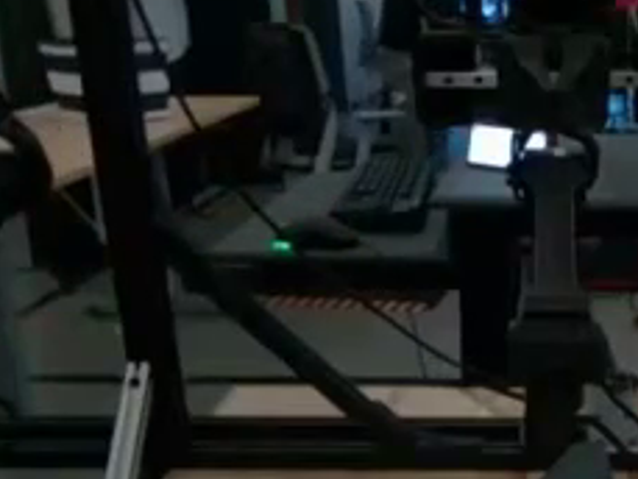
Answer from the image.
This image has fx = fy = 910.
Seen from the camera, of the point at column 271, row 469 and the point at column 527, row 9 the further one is the point at column 271, row 469.
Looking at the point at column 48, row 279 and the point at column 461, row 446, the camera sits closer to the point at column 461, row 446.
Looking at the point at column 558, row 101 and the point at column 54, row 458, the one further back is the point at column 54, row 458.
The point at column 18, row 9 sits 384.6 cm from the camera.
